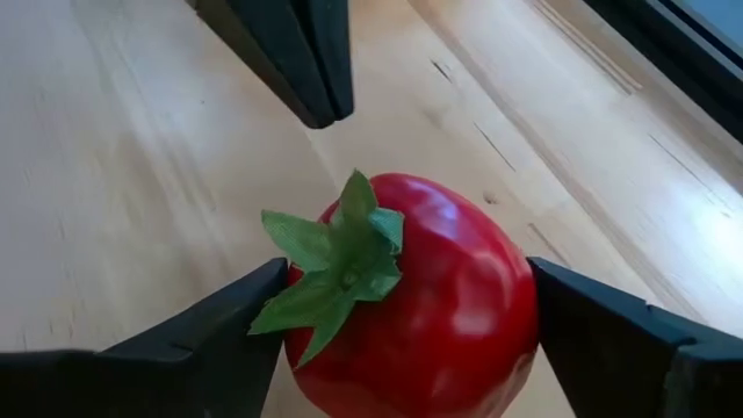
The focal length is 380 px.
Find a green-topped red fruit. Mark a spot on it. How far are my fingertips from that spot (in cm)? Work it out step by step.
Where the fingertips would meet: pixel (415, 274), depth ≈ 10.9 cm
Green-topped red fruit: pixel (403, 309), depth ≈ 7.4 cm
Forward = object depth − fingertip depth = 7.4 − 10.9 = -3.5 cm
Right of the fingertips ≈ -0.6 cm
Down from the fingertips ≈ 0.1 cm
Total distance = √(forward² + right² + down²) = √((-3.5)² + (-0.6)² + 0.1²) = 3.6 cm
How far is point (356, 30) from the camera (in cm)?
19.3
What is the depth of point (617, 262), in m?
0.151
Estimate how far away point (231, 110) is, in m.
0.167
